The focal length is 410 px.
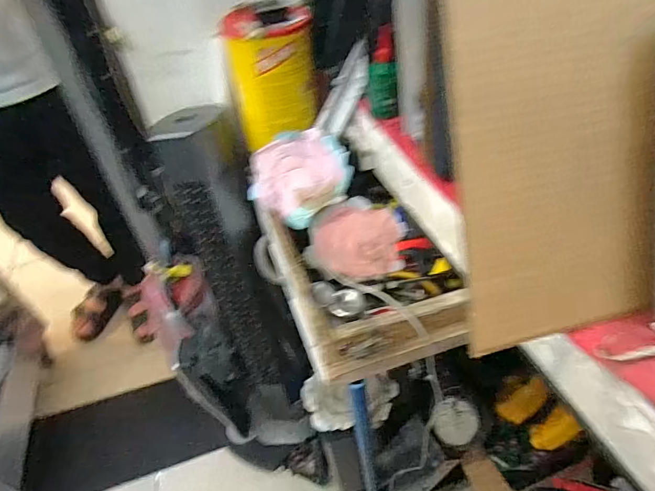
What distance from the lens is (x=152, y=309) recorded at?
95.3 cm

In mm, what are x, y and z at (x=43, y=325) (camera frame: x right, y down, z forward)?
(-850, 239, 1240)

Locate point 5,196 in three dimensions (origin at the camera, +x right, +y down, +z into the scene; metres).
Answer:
(-0.796, -0.121, 1.025)

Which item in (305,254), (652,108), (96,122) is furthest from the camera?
(96,122)

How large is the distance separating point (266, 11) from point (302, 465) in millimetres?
930

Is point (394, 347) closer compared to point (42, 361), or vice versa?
point (394, 347)

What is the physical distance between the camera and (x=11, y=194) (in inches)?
40.69

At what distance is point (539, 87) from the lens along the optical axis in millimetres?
310

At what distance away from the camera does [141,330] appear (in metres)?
1.275

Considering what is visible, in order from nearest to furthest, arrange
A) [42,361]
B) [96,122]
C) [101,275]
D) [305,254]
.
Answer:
[305,254]
[96,122]
[42,361]
[101,275]

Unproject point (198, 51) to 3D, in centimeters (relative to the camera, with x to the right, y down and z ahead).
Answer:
(-20.2, -30.5, 65.1)

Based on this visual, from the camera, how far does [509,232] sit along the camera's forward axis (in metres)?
0.324

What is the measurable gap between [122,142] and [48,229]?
0.590 m

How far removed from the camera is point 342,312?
492mm

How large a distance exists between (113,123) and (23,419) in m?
0.793

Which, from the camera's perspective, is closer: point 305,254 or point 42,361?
point 305,254

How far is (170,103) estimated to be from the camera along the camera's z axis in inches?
26.74

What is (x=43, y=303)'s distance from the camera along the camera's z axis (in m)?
1.262

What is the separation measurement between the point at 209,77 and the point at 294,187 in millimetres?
234

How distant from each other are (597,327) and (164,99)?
667 mm

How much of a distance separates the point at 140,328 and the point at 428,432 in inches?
35.57

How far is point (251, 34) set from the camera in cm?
55.7

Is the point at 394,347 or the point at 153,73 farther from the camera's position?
the point at 153,73
